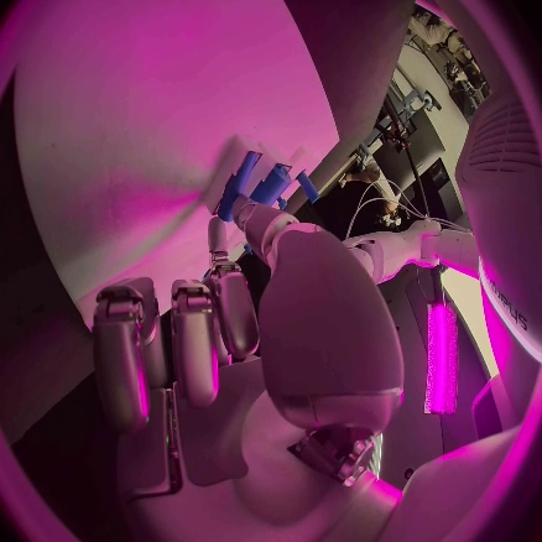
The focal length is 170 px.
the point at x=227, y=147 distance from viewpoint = 4 inches
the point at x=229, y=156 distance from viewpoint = 4 inches
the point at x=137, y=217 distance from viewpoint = 3 inches
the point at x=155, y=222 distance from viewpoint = 4 inches
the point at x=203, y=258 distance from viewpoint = 9 inches
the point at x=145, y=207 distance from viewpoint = 3 inches
